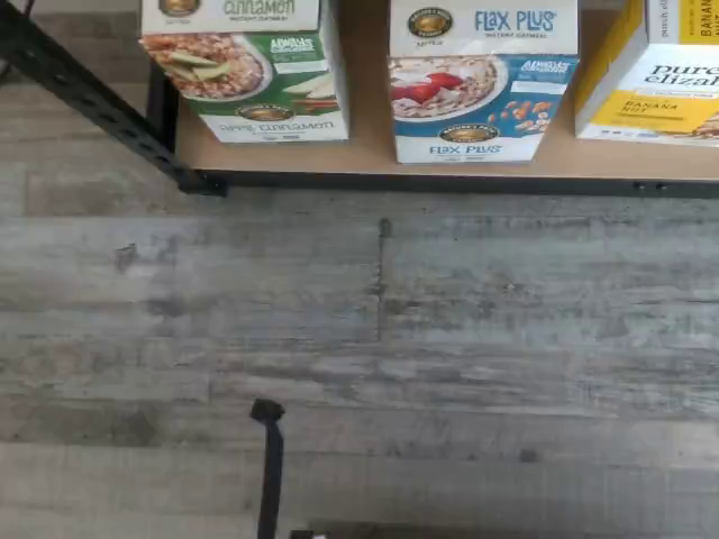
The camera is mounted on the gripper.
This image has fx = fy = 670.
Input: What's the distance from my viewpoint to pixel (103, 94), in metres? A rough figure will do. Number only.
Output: 0.50
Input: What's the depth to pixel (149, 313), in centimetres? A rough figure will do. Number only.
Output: 74
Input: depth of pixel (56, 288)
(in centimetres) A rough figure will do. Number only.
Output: 75
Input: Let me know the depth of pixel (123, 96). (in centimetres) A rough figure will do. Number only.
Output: 76
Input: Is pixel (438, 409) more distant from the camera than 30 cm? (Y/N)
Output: Y
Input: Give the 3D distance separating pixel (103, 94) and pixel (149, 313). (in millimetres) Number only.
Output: 296
